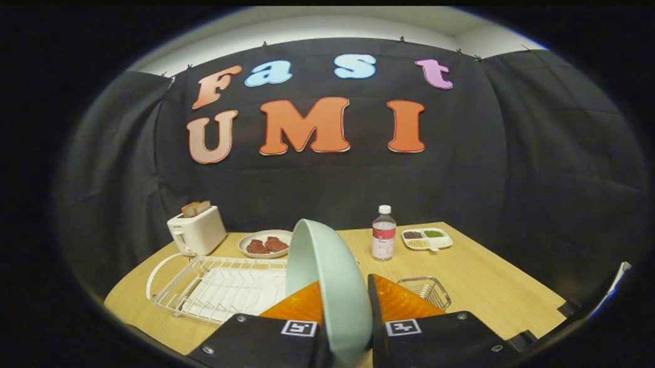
Operator: Can you tell how far the white toaster at pixel x=196, y=229 is from the camera?
Robot: Approximately 0.55 meters.
Operator: I'd like to know how much farther the small divided tray at pixel x=426, y=238 is than the pale green plate at pixel x=329, y=279 from where the camera is.
Robot: The gap is 0.51 meters.
Operator: distance from camera to the spot at pixel x=323, y=111?
Robot: Looks like 0.73 meters.
Operator: How far apart, point to point, are the white toaster at pixel x=196, y=229 and the pale green plate at pixel x=329, y=279?
Robot: Just about 0.63 meters.
Operator: Can you measure the small divided tray at pixel x=426, y=238 to the wooden table at pixel x=491, y=285?
Robot: About 0.31 meters apart.
